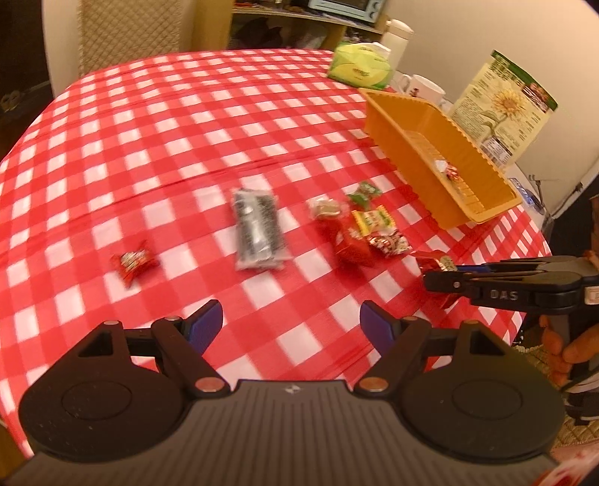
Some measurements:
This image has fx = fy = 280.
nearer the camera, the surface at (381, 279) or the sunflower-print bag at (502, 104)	surface at (381, 279)
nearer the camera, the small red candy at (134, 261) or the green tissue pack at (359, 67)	small red candy
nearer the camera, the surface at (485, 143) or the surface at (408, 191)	surface at (408, 191)
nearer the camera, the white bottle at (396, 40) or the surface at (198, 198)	surface at (198, 198)
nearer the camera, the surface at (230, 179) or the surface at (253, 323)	surface at (253, 323)
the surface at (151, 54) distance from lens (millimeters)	824
